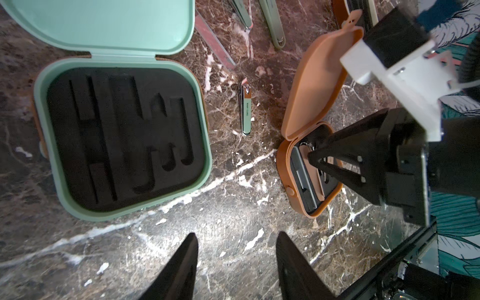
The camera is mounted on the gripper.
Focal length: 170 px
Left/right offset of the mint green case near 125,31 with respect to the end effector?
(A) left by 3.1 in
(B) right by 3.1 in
(A) left by 3.1 in
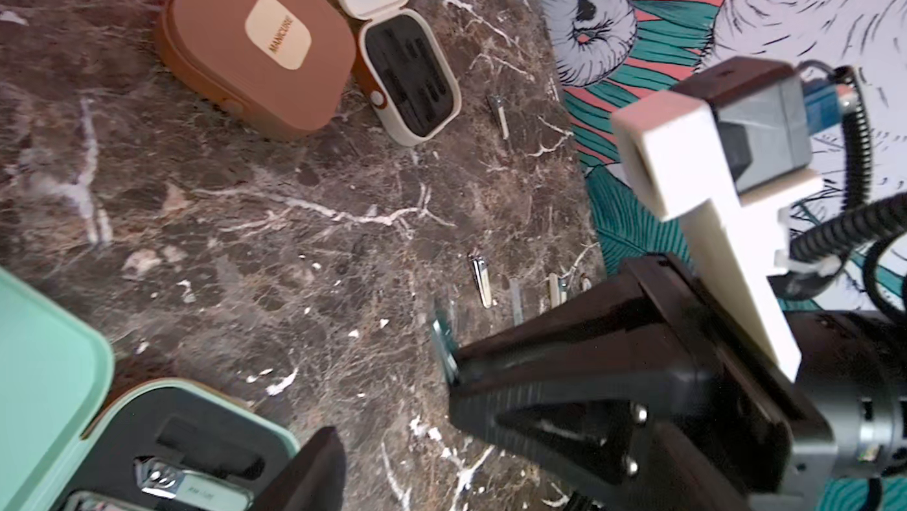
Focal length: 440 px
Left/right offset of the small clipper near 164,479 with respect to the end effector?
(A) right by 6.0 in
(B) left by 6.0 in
(B) left by 6.0 in
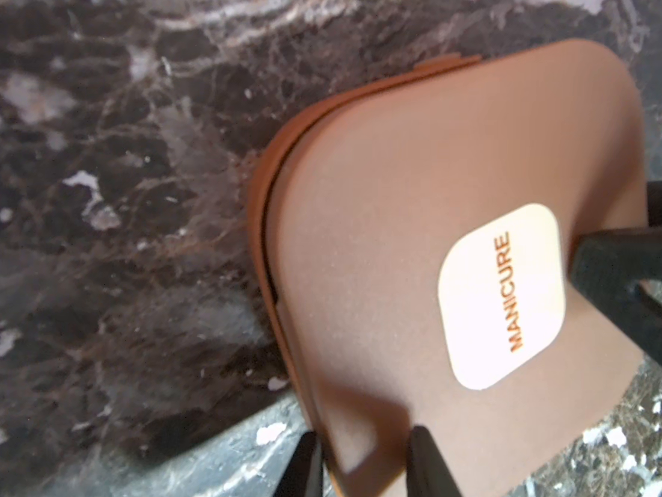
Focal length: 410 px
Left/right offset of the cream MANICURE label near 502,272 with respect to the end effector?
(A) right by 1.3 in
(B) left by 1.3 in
(A) right by 1.3 in
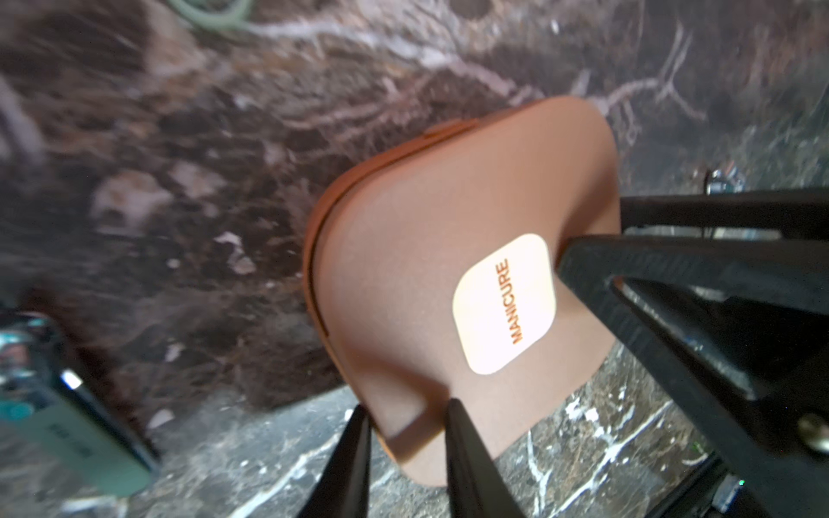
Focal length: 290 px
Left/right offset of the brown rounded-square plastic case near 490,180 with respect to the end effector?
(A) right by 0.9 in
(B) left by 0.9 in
(A) right by 0.9 in
